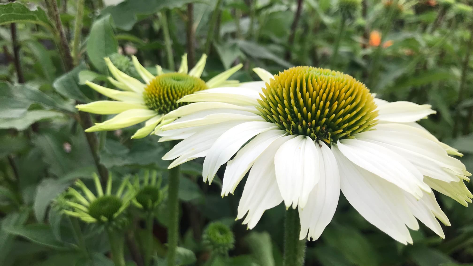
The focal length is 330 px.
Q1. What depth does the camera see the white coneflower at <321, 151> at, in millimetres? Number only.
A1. 100

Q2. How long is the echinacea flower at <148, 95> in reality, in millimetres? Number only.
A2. 66

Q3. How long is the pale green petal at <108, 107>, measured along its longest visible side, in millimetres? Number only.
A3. 25

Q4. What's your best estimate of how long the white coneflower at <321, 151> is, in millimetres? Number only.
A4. 95

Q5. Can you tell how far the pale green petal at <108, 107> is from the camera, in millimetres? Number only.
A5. 117

